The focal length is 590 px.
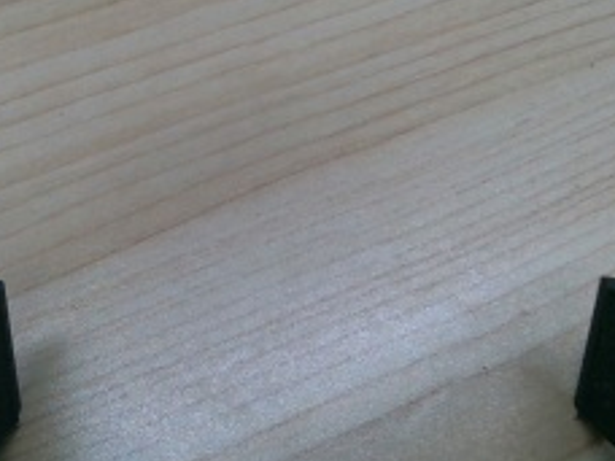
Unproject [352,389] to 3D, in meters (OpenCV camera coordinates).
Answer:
(0.009, 0.034, 0.125)

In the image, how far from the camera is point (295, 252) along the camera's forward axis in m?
0.139

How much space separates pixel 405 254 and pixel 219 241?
4.4 cm

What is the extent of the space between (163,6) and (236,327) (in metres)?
0.105

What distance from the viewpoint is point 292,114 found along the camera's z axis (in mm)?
160

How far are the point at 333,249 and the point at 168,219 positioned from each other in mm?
40

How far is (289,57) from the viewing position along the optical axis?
0.170 m

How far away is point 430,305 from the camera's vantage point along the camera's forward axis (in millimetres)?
136

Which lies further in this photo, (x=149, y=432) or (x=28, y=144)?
(x=28, y=144)

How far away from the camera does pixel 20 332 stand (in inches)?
4.80

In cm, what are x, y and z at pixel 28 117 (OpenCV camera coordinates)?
(-7.5, -3.1, 15.1)

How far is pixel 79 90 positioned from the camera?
0.157 metres

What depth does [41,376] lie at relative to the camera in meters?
0.118

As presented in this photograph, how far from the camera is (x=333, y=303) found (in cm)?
13.4

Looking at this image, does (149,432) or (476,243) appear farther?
(476,243)

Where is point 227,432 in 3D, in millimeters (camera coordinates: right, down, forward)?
(-16, 41, 117)

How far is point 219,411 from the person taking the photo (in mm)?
119

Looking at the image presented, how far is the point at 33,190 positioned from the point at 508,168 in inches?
4.74

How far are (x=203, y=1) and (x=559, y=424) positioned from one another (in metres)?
0.148

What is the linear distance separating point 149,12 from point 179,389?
0.378 feet

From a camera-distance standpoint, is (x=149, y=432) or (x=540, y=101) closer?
(x=149, y=432)
